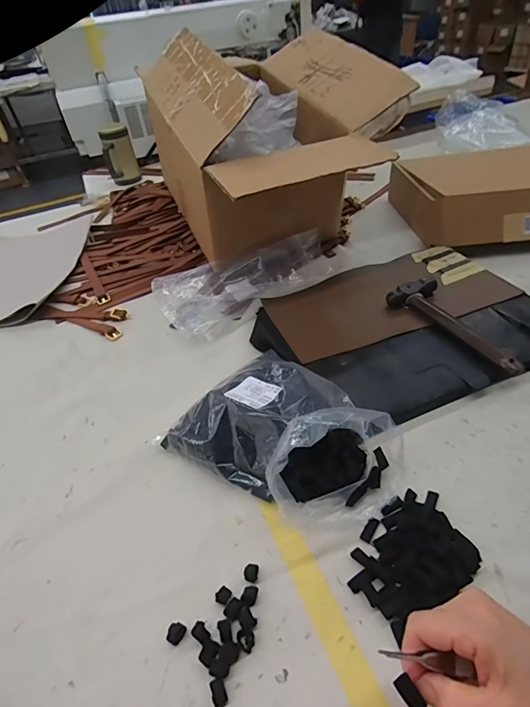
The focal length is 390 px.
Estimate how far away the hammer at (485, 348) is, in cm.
51.9
